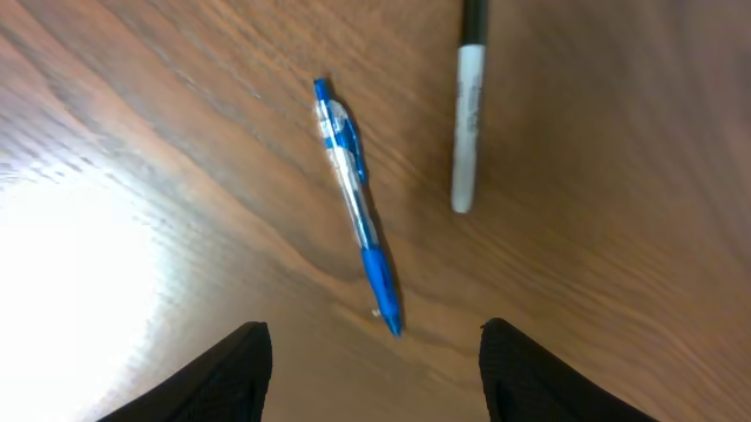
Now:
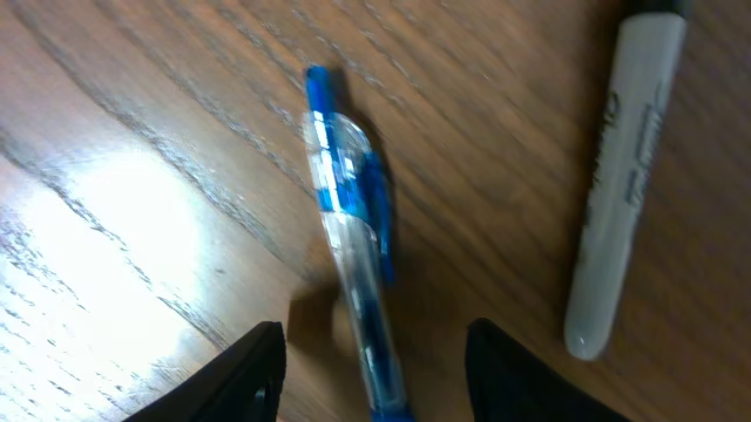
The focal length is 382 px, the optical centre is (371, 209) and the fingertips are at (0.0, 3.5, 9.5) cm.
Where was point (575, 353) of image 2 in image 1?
[457, 210]
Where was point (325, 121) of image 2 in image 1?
[326, 104]
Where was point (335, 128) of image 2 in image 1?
[330, 107]
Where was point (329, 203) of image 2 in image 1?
[331, 144]
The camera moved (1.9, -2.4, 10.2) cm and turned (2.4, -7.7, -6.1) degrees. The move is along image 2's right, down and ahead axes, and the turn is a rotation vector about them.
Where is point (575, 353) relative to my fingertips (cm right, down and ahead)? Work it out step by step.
Match in image 1: (457, 210)
Lens distortion: small
Corrected for the turn = (457, 210) rotated by (-2.4, 7.7, 6.1) degrees = (512, 239)
Parallax in y = 239 - 353 = -114 px
Pixels from centre = 239 - 209 = 30 px
Depth = (focal length · move down - pixels from centre · move ahead) / parallax = (382 · (-2.4) - 30 · 10.2) / (-114) = (-916.8 - 306) / (-114) = -1222.8 / (-114) = 10.7 cm
Right of the camera = (x - centre x) · depth / focal length = (575 - 371) · 10.7 / 382 = 5.7 cm
Down from the camera = (y - centre y) · depth / focal length = (353 - 209) · 10.7 / 382 = 4.0 cm
Offset = (right, down, depth) - fingertips = (5.7, 4.0, 10.7) - (0.0, 3.5, 9.5) = (5.7, 0.5, 1.2) cm
Between the fingers? no
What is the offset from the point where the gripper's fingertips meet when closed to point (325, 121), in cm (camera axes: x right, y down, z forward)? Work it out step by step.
Match in image 1: (326, 104)
Lens distortion: small
Corrected for the turn = (326, 104) rotated by (-2.4, 7.7, 6.1) degrees = (388, 120)
Parallax in x = 388 - 325 = 63 px
Pixels from centre = 388 - 371 = 17 px
Depth = (focal length · move right - pixels from centre · move ahead) / parallax = (382 · 1.9 - 17 · 10.2) / 63 = (725.8 - 173.4) / 63 = 552.4 / 63 = 8.8 cm
Right of the camera = (x - centre x) · depth / focal length = (325 - 371) · 8.8 / 382 = -1.1 cm
Down from the camera = (y - centre y) · depth / focal length = (121 - 209) · 8.8 / 382 = -2.0 cm
Offset = (right, down, depth) - fingertips = (-1.1, -2.0, 8.8) - (0.0, 3.5, 9.5) = (-1.1, -5.5, -0.7) cm
Between the fingers? no
